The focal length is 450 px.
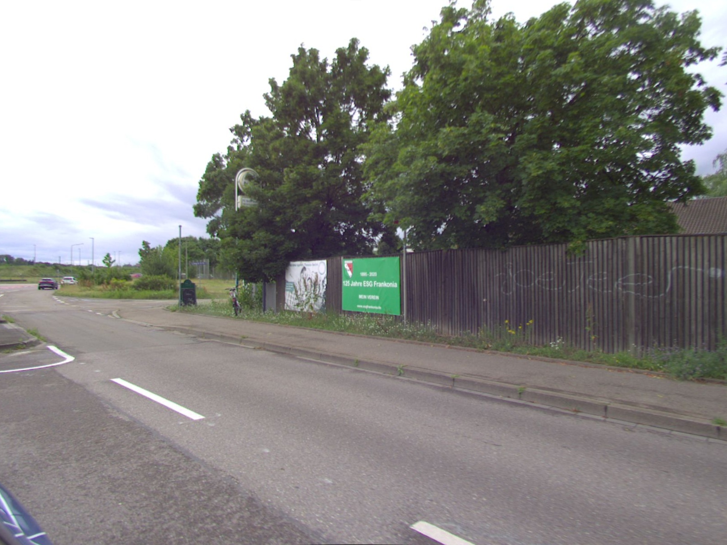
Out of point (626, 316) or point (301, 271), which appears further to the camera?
point (301, 271)

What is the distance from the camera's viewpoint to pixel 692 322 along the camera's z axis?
693cm

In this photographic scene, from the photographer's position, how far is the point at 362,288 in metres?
12.8

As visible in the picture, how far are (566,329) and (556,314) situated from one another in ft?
1.08

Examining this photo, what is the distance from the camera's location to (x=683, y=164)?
10.1m

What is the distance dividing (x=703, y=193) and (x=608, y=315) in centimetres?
422

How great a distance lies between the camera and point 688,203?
957cm

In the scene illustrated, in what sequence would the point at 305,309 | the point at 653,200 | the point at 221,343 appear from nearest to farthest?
1. the point at 653,200
2. the point at 221,343
3. the point at 305,309

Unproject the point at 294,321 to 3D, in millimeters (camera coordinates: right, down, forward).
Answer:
(-2020, 1390, 13262)

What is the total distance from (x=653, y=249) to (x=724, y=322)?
138cm

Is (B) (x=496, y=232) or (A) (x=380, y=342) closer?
(A) (x=380, y=342)

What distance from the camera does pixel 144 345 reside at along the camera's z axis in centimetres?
1059

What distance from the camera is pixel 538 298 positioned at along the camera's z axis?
28.7ft

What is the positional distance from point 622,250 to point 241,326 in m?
10.3

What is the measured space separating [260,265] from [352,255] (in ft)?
10.7

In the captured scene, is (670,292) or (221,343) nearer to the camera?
(670,292)

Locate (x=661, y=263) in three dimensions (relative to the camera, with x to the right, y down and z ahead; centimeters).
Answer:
(470, -14, 720)

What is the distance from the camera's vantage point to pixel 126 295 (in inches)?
1528

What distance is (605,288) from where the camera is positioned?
783cm

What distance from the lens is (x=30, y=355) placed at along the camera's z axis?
30.2 ft

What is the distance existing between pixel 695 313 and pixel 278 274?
1200cm

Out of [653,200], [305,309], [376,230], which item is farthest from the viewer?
[376,230]

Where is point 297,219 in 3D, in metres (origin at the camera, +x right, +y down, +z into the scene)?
(-2.23, -1.74, 15.20)
